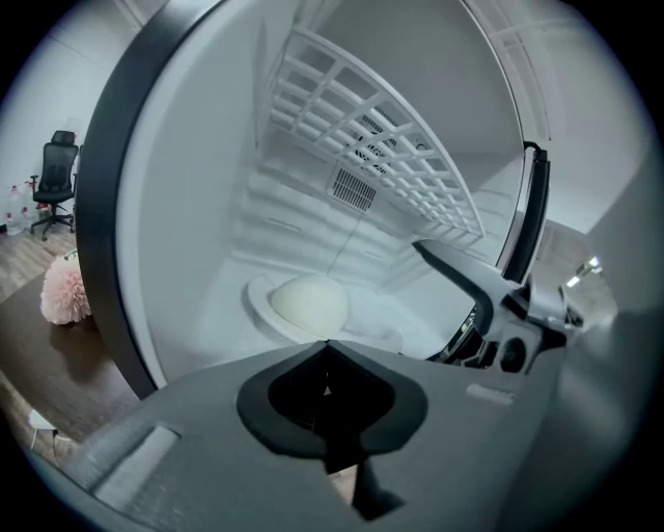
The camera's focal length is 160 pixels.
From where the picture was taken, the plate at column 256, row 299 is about 166 millimeters away.
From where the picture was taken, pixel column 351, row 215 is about 291 millimeters away.
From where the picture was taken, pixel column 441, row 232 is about 287 millimeters away.
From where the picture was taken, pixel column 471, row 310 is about 220 millimeters away.
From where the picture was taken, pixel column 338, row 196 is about 266 millimeters away.
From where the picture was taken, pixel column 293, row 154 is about 205 millimeters away.
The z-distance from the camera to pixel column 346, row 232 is 300 millimeters.
